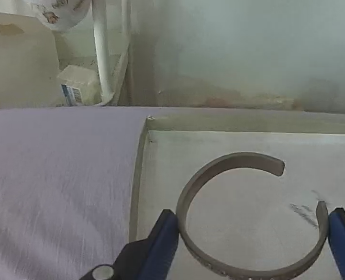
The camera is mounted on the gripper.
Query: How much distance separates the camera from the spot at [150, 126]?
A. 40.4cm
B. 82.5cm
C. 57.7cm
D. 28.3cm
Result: D
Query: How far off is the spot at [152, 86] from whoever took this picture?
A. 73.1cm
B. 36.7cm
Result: A
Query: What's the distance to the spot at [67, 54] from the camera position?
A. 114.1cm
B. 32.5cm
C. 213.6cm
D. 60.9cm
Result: D
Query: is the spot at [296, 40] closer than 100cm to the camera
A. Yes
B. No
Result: A
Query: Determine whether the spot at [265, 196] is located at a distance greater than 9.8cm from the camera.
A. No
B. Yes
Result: B
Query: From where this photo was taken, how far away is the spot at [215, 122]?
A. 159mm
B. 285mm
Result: B
